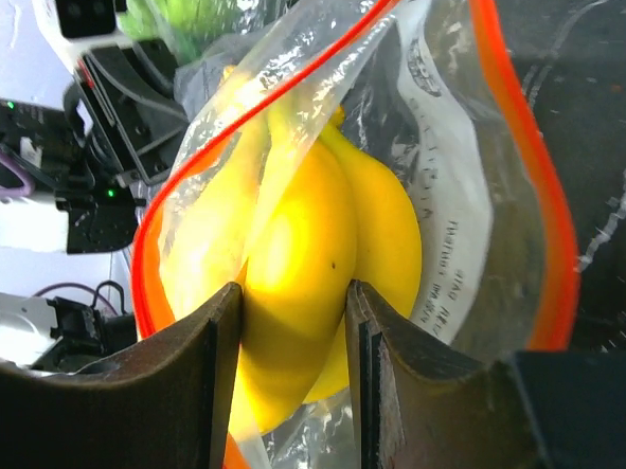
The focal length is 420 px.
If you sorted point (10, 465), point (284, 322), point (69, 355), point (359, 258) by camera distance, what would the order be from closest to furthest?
point (10, 465) < point (284, 322) < point (359, 258) < point (69, 355)

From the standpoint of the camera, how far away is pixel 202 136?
0.598 feet

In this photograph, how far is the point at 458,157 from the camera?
180 mm

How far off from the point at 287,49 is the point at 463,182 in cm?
9.3

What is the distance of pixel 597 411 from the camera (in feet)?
0.101

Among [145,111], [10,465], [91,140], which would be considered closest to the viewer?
[10,465]

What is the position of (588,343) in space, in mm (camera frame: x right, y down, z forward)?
(98, 39, 145)

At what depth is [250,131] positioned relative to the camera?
0.165m

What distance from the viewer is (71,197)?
363mm

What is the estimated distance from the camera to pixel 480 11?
6.79 inches

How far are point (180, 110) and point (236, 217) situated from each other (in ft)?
0.529

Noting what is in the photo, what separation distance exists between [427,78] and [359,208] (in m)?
0.079

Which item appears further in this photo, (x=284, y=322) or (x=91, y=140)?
(x=91, y=140)

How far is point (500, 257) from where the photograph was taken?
0.557 feet

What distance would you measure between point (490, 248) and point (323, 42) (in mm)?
108

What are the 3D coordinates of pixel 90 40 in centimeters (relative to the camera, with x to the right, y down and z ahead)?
(-16.4, -14.3, 30.9)

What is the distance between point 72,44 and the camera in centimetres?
30.2

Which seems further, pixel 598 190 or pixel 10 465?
pixel 598 190

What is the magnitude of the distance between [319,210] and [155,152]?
0.211 metres

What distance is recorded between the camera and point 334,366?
15.7cm

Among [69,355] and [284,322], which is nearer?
[284,322]

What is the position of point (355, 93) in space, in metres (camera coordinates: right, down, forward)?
(0.023, -0.078, 0.232)

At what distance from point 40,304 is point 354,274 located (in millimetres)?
481
